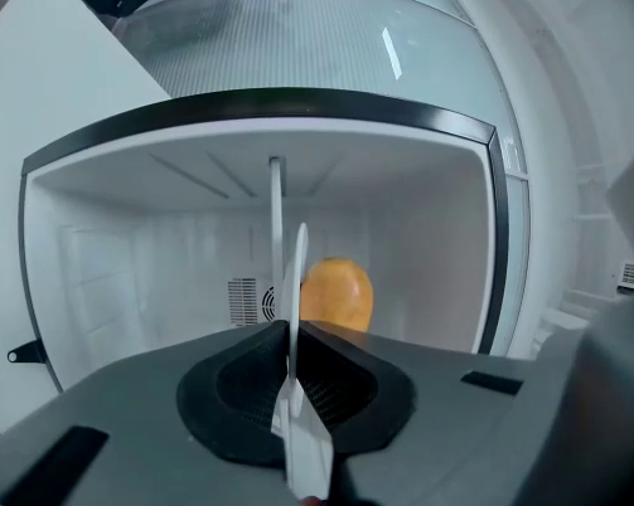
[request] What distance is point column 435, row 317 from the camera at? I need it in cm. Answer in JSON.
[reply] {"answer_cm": 17.0}
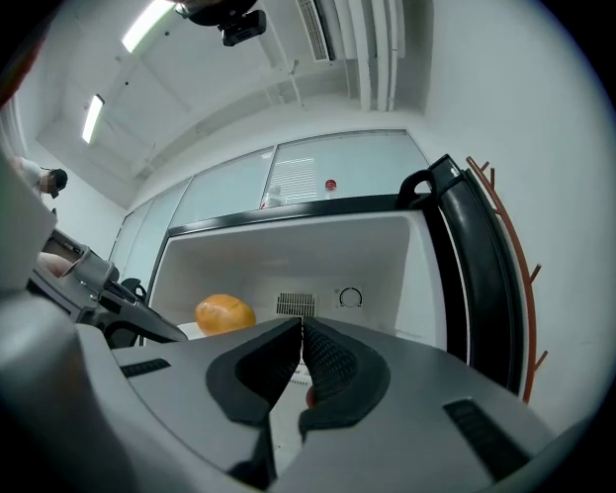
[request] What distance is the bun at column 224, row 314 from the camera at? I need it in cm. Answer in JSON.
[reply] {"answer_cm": 17.9}
